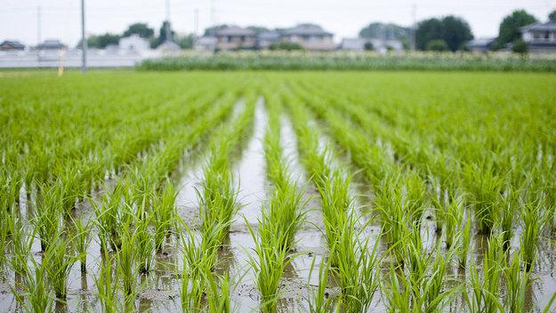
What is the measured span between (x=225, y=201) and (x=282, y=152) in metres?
2.50

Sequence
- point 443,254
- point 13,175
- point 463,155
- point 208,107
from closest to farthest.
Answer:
point 443,254, point 13,175, point 463,155, point 208,107

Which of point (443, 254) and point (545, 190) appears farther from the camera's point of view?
point (545, 190)

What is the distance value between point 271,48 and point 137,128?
5254 cm

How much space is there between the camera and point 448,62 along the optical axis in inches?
1519

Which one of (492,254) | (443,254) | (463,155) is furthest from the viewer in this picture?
(463,155)

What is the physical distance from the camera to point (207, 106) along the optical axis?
11.3 meters

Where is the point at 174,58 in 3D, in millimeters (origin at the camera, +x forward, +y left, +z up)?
(35906, 7183, 6843)

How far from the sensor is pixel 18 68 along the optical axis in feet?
114

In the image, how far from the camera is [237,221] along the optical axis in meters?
3.82

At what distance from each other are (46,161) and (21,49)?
33636 mm

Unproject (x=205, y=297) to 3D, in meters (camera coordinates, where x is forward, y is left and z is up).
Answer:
(2.53, 0.35, -0.69)

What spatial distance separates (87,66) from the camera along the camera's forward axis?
125 ft

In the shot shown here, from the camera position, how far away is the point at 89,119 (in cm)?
760

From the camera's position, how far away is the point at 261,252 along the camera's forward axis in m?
2.51

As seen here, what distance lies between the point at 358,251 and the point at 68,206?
206 centimetres

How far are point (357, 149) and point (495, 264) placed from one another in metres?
3.35

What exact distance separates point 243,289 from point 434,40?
202 ft

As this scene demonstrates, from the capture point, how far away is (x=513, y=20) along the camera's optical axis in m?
40.0

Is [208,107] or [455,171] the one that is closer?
[455,171]

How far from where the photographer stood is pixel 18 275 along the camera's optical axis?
2705 millimetres

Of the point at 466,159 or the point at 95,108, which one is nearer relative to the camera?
the point at 466,159

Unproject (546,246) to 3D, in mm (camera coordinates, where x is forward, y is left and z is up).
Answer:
(3193, -1663, -559)
